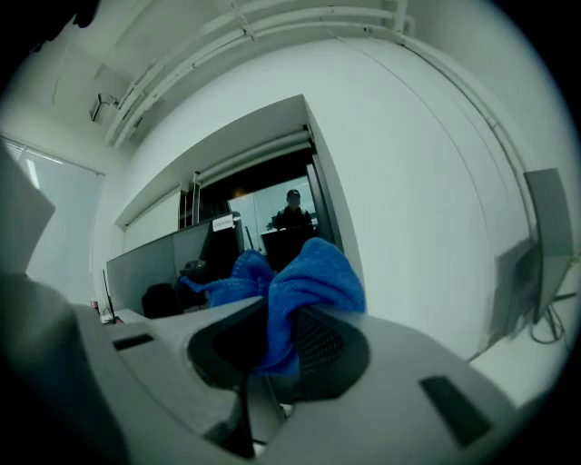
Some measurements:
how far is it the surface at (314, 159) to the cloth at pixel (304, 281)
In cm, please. 66.9 centimetres.
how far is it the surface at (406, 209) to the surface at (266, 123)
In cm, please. 64.7 centimetres.
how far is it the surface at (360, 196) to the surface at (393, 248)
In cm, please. 15.1 centimetres.
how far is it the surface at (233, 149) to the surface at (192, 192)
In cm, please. 45.5 centimetres.
